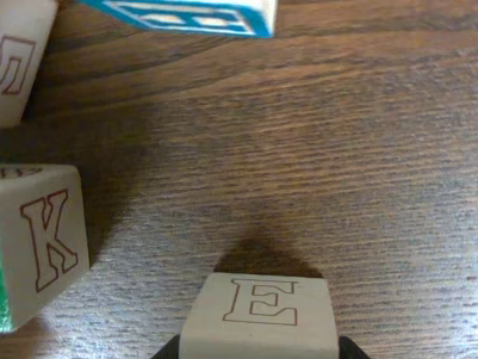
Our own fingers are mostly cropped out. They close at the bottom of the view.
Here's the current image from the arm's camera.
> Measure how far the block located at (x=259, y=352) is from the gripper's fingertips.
21 mm
